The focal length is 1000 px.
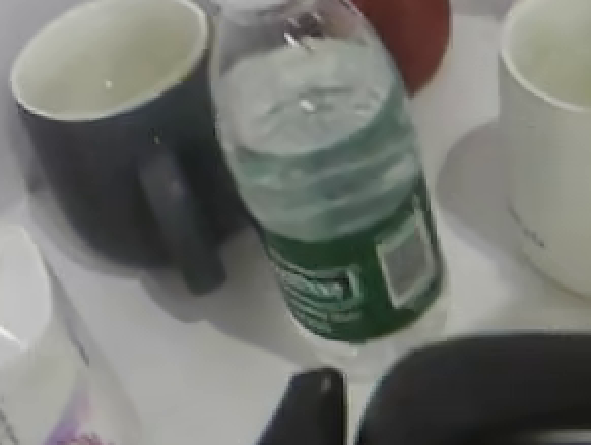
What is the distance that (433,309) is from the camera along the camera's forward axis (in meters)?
0.343

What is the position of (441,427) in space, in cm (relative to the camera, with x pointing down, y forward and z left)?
(1.7, 8.3, -1.2)

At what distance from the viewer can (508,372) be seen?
0.087 metres

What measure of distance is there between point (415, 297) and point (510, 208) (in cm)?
6.3

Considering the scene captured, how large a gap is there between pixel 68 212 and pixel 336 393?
0.993 ft

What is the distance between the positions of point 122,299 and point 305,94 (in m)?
0.168

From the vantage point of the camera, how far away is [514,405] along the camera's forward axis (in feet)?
0.271

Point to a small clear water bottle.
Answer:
[319, 131]

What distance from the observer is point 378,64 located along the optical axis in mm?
284

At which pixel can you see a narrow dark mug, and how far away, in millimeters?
(116,120), 355 millimeters

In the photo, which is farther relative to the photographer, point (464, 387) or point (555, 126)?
point (555, 126)

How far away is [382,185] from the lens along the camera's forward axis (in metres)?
0.294

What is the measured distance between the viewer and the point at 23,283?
0.290 m

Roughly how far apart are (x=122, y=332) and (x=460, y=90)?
182mm

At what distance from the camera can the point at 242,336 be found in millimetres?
383

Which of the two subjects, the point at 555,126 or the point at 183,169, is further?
the point at 183,169

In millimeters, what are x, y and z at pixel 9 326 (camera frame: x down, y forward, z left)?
(28, 281, 78)

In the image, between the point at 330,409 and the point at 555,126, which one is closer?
the point at 330,409

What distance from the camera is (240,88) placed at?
281mm
